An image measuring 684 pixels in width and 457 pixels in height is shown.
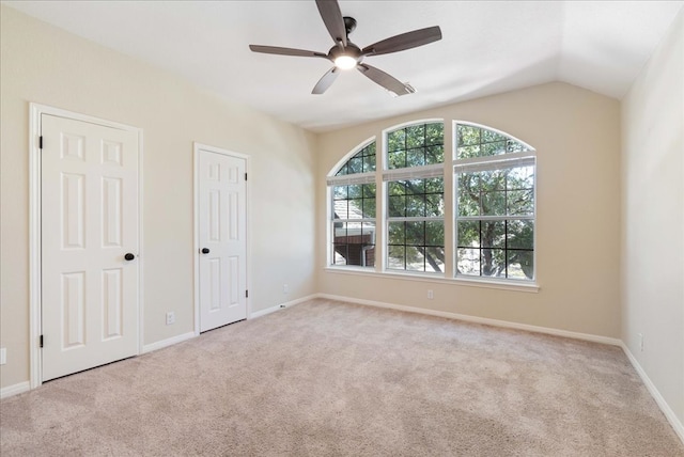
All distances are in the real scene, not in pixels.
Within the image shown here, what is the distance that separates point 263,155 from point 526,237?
3.47 m

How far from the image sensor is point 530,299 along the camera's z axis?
3.50 metres

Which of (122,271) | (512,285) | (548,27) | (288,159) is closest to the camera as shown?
(548,27)

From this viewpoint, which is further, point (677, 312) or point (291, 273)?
point (291, 273)

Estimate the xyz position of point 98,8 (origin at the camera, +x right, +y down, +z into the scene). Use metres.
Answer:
(-1.74, -1.58, 2.21)

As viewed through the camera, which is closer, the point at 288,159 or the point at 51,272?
the point at 51,272

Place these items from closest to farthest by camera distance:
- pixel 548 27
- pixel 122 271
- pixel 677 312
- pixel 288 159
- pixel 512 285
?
pixel 677 312 → pixel 548 27 → pixel 122 271 → pixel 512 285 → pixel 288 159

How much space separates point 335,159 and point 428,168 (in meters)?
1.58

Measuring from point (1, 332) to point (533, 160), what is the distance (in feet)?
16.4

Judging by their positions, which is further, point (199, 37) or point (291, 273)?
point (291, 273)

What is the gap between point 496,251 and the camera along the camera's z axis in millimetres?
3816

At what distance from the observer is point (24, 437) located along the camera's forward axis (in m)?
1.77

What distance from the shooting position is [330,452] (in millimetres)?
1649

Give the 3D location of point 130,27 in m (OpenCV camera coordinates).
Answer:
(-1.66, -1.58, 2.43)

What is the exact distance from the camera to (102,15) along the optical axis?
2.29 m

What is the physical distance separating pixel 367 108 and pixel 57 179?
3.28 metres

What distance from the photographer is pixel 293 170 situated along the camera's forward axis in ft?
15.6

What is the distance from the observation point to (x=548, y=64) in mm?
2941

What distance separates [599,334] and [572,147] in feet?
6.40

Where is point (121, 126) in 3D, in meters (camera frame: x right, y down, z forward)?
(-2.00, -0.93, 2.81)

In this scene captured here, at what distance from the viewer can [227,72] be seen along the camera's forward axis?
3115 millimetres

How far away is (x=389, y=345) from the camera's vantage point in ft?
10.2

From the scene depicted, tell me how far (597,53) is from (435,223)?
232cm
